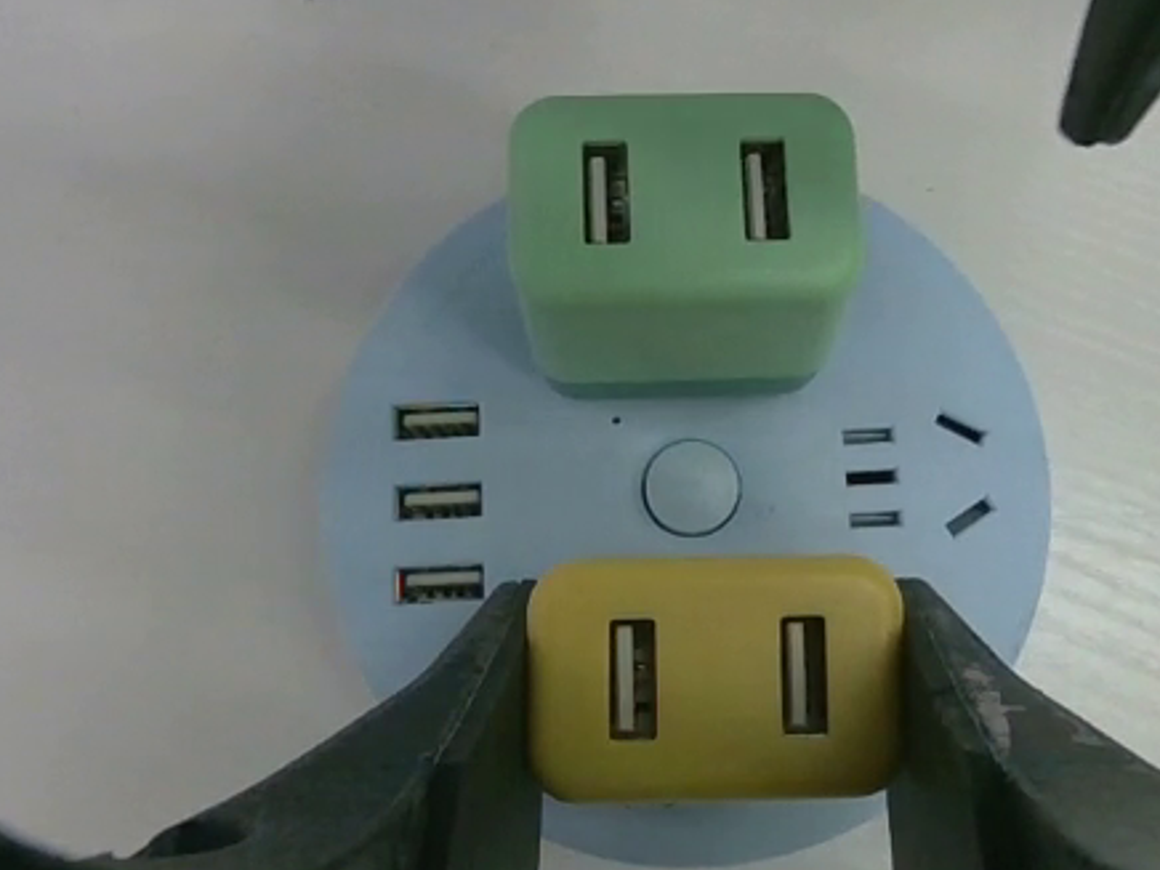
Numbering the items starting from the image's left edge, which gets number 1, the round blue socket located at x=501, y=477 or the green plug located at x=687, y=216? the round blue socket
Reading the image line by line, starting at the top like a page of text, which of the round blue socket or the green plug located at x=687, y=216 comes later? the round blue socket
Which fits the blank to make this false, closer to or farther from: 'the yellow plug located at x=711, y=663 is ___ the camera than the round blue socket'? farther from
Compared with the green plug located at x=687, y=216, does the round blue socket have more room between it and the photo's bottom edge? no
